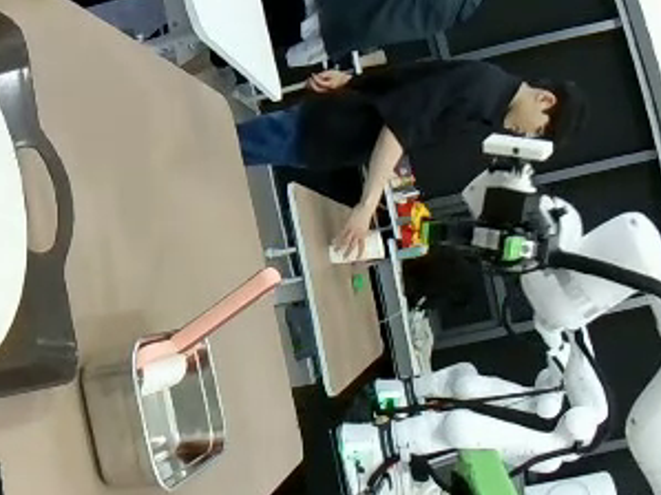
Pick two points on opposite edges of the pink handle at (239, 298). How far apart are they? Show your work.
Physical size: about 10.6 cm
Endpoints: (174, 346), (276, 272)
Size in pixels = sqrt((276 - 174)^2 + (346 - 272)^2) = 126 px
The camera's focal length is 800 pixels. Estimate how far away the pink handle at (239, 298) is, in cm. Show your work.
Distance = focal length * physical size / size in pixels = 800 * 10.6 / 126 = 67.3 cm
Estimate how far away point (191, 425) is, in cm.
77.4
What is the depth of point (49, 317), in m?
0.597
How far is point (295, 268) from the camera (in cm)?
219.5
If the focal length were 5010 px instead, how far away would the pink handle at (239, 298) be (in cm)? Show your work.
Distance = focal length * physical size / size in pixels = 5010 * 10.6 / 126 = 421.5 cm
